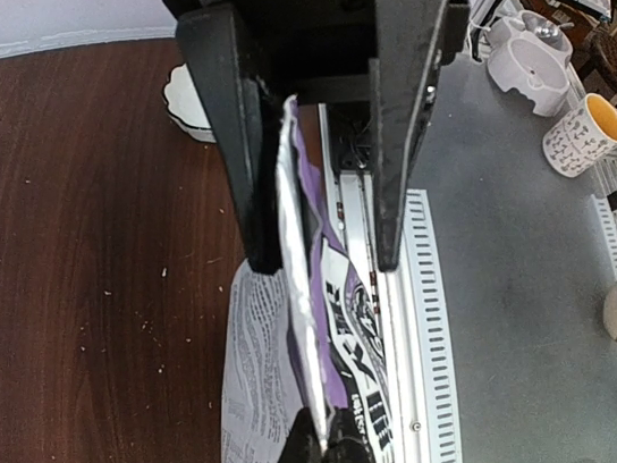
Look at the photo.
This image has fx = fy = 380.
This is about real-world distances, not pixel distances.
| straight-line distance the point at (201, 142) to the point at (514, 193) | 430 millimetres |
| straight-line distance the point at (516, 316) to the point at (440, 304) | 111 millimetres |
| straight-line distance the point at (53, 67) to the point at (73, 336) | 410 millimetres |
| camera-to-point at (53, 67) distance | 467 millimetres |
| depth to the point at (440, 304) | 416 millimetres |
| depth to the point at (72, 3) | 473 millimetres |
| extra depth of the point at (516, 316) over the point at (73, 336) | 74 millimetres |
